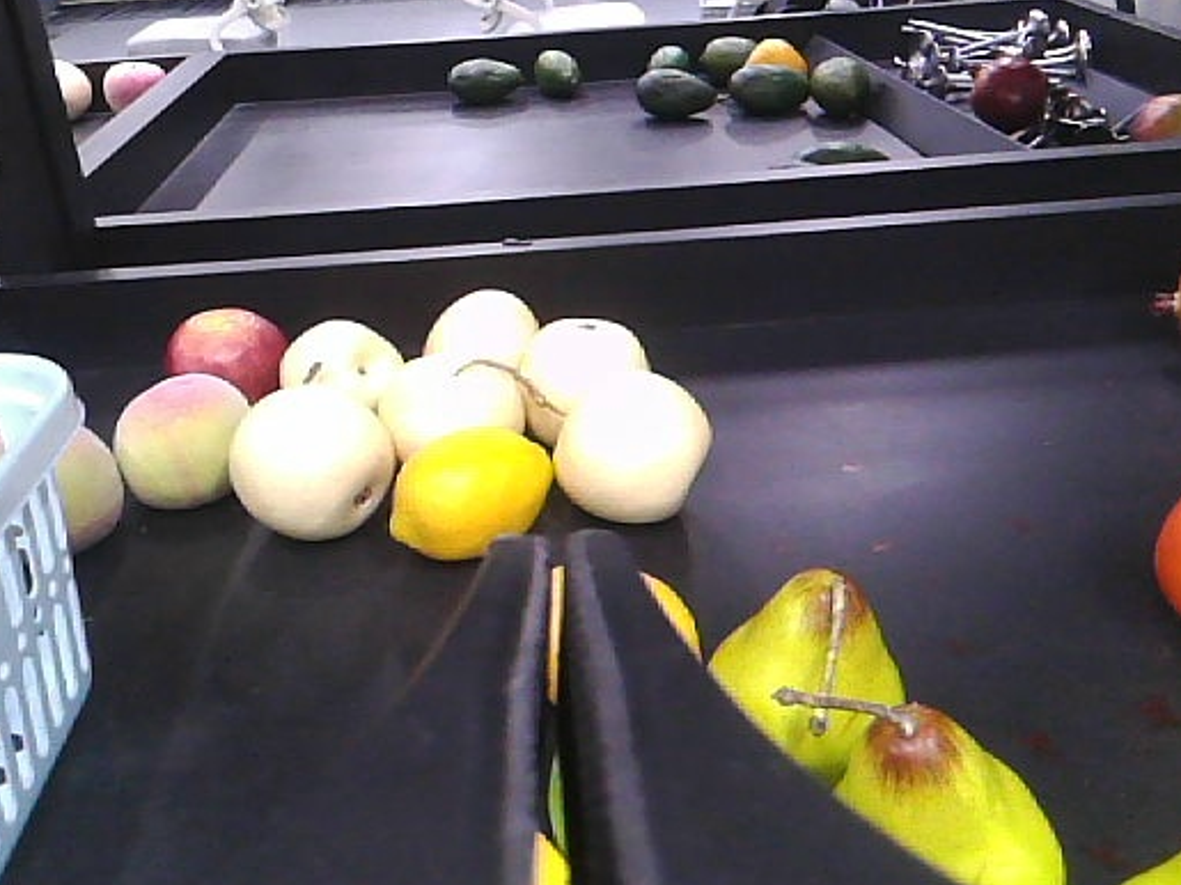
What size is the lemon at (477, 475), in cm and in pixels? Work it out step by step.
Real size ~ 7.5 cm
Endpoints: (436, 558), (501, 428)
Size in pixels = sqrt((501 - 436)**2 + (558 - 428)**2) = 145 px
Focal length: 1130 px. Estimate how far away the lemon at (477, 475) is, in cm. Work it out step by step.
Distance = focal length * real size / size in pixels = 1130 * 7.5 / 145 = 58.4 cm
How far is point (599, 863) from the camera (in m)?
0.081
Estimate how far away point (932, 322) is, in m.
0.825
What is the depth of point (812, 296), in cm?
84.1
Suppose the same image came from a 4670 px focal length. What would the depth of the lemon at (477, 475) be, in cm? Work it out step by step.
Distance = focal length * real size / size in pixels = 4670 * 7.5 / 145 = 241.6 cm
